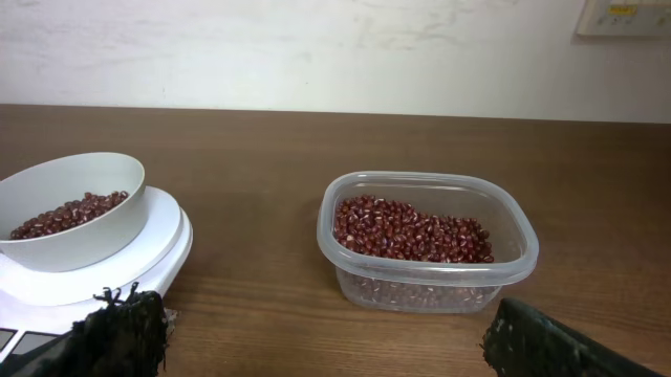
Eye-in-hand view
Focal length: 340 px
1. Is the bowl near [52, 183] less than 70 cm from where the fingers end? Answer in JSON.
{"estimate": true}
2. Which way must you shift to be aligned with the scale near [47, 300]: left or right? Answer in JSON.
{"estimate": "left"}
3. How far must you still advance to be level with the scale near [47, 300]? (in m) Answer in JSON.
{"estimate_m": 0.120}
